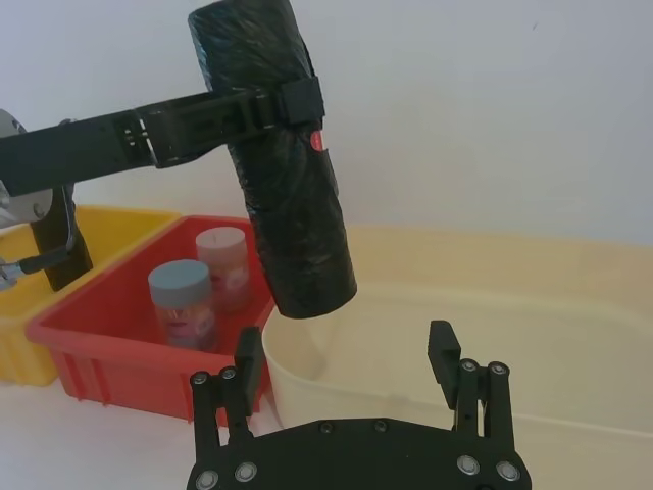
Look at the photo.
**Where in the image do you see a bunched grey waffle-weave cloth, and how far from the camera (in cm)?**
Not in the image.

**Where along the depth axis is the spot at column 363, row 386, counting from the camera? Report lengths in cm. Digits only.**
33.3

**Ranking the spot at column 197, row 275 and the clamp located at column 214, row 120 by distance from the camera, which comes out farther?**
spot at column 197, row 275

